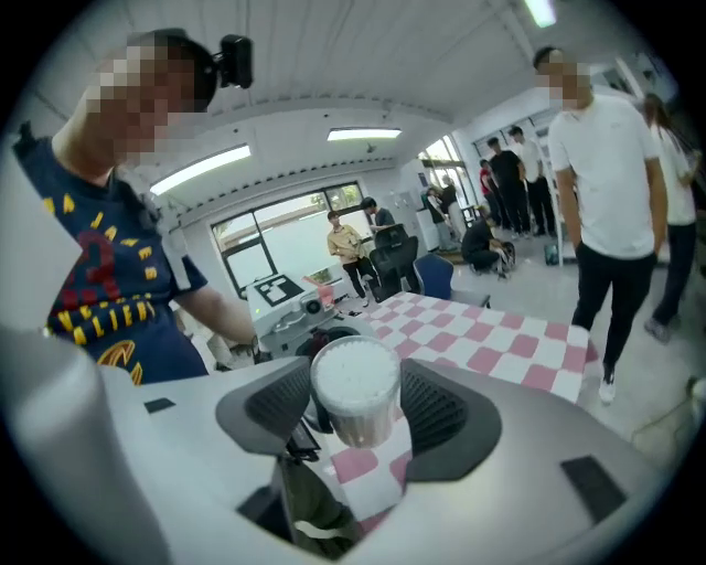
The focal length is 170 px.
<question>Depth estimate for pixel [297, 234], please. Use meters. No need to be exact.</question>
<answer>3.45 m</answer>
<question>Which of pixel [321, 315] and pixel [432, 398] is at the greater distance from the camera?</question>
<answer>pixel [321, 315]</answer>
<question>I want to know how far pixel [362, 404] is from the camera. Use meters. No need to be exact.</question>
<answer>0.08 m</answer>
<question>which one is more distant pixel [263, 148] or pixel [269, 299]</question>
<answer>pixel [263, 148]</answer>
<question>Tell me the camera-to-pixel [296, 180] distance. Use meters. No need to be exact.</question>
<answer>3.03 m</answer>
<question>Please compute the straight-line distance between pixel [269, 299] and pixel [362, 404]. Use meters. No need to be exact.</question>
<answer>0.16 m</answer>
